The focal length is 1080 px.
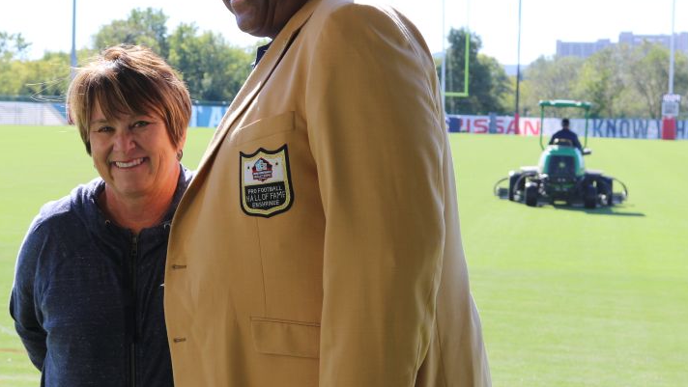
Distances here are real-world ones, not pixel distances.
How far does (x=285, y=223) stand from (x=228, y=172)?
0.15 m

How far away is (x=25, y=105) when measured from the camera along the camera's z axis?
46968mm

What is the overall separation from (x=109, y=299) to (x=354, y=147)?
728mm

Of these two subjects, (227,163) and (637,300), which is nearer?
(227,163)

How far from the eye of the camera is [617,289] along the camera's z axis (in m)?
9.43

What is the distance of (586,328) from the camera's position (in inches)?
300

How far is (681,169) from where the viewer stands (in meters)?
25.7

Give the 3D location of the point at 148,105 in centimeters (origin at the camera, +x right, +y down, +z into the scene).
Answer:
(-39, -18, 214)

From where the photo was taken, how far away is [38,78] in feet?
200

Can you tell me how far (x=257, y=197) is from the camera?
1.71m

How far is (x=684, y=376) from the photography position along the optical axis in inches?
249

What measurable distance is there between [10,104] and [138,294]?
46.1 meters

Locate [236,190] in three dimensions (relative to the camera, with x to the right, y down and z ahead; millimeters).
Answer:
(-175, -5, 1751)

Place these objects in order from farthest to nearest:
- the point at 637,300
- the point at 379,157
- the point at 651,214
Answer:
the point at 651,214
the point at 637,300
the point at 379,157

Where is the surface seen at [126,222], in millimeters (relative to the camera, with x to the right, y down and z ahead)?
(-443, 60, 2176)

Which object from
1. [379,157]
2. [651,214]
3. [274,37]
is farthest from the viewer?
[651,214]

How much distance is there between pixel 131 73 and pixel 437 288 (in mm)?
821

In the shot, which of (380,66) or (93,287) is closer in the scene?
(380,66)

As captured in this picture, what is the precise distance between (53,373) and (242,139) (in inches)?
27.9

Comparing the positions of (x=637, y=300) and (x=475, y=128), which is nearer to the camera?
(x=637, y=300)

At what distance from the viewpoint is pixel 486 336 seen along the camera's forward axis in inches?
281

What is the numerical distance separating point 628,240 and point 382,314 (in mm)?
11553

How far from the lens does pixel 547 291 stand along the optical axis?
9.12m
